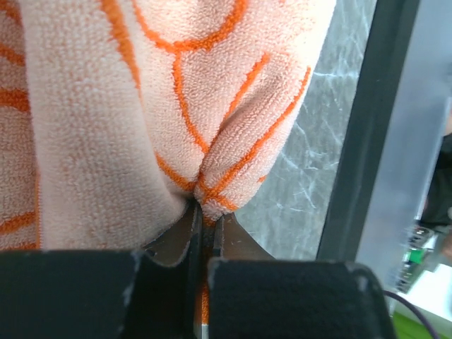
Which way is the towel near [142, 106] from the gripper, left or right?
Left

